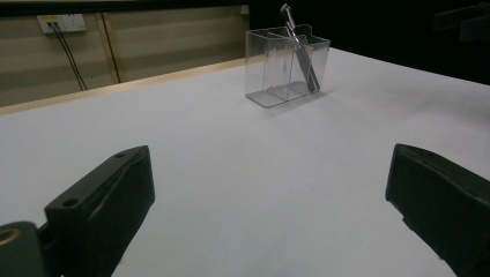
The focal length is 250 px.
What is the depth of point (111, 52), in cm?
133.4
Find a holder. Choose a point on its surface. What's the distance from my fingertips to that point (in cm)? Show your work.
Where the fingertips would meet: pixel (266, 155), depth ≈ 11.4 cm
Holder: pixel (287, 60), depth ≈ 35.3 cm
Forward = object depth - fingertip depth = 35.3 - 11.4 = 23.9 cm
Right of the fingertips ≈ 4.9 cm
Down from the fingertips ≈ -11.8 cm
Distance = sqrt(forward^2 + right^2 + down^2) = sqrt(23.9^2 + 4.9^2 + (-11.8)^2) = 27.1 cm
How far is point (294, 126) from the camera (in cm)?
33.7
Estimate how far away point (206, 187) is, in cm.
23.7
